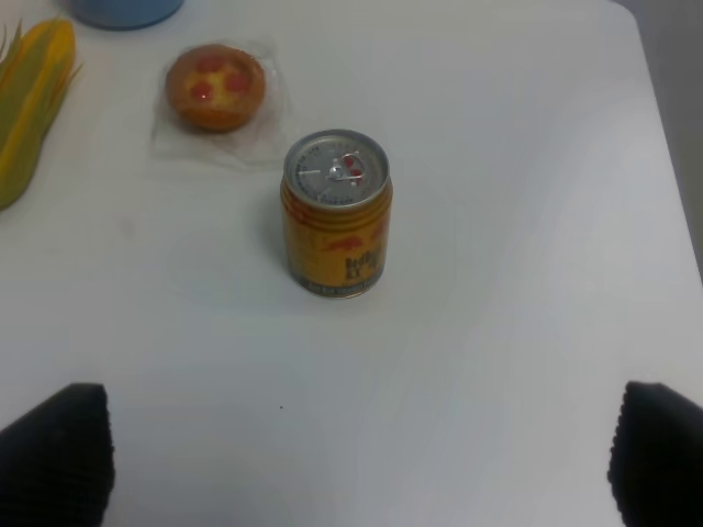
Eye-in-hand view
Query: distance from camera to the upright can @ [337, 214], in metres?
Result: The distance between the lens and the upright can @ [337, 214] is 0.359 m.
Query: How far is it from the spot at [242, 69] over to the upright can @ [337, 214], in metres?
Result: The direct distance between the spot at [242, 69] and the upright can @ [337, 214] works out to 0.194 m.
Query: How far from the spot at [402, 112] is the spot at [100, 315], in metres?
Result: The Euclidean distance from the spot at [100, 315] to the spot at [402, 112] measures 0.272 m.
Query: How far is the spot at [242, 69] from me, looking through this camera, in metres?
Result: The spot at [242, 69] sits 0.494 m from the camera.
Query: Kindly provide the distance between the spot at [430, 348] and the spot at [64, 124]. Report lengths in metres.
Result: The 3D distance between the spot at [430, 348] and the spot at [64, 124] comes to 0.325 m.
